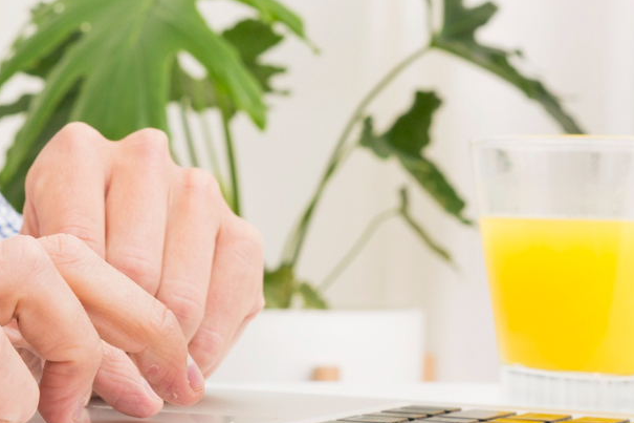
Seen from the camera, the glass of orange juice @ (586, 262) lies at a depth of 83.6 centimeters.
